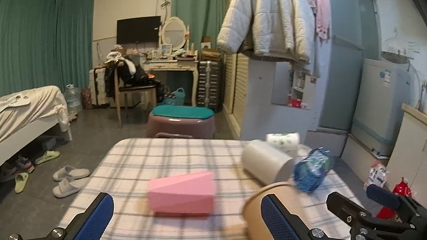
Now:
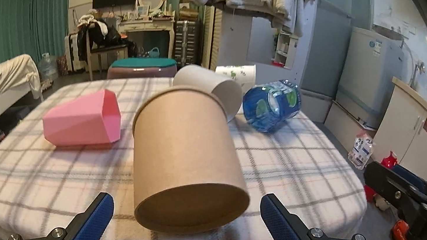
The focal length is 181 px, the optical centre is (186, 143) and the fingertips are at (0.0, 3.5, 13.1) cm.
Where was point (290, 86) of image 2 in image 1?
[326, 154]
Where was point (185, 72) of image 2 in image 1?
[252, 150]
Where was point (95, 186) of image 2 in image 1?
out of view
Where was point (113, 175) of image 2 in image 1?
[221, 237]
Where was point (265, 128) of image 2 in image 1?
[307, 189]
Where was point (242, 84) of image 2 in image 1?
[288, 151]
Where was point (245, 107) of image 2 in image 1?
[294, 173]
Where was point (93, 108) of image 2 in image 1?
[206, 190]
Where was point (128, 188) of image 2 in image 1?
out of view
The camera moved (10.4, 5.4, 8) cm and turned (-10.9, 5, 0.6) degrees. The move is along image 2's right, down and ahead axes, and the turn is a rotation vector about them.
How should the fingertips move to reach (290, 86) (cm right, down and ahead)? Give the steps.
Match in image 1: (326, 154)
Lens distortion: too large to triangulate
Depth by eye ≈ 24.9 cm
Right of the camera ≈ 17.0 cm
Down from the camera ≈ -9.3 cm
From the fingertips = (right, down, depth) - fingertips = (17.0, -9.3, 24.9) - (0.0, 3.5, 13.1) = (17.0, -12.8, 11.8) cm
Between the fingers? no
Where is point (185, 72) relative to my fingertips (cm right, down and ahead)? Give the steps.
Match in image 1: (252, 150)
Lens distortion: too large to triangulate
Depth by eye ≈ 27.0 cm
Right of the camera ≈ -0.2 cm
Down from the camera ≈ -11.3 cm
From the fingertips = (right, down, depth) - fingertips = (-0.2, -11.3, 27.0) - (0.0, 3.5, 13.1) = (-0.2, -14.8, 13.9) cm
Between the fingers? no
